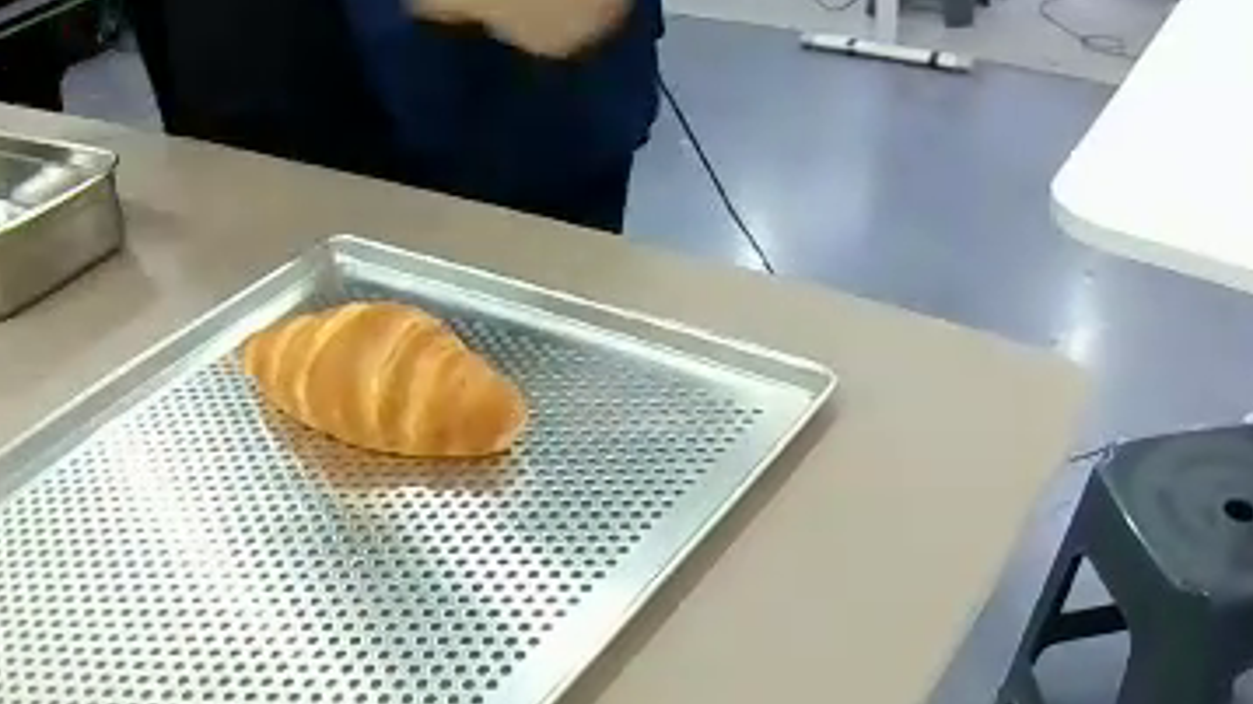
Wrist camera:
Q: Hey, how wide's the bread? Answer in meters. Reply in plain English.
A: For the bread, the width is 0.062 metres.
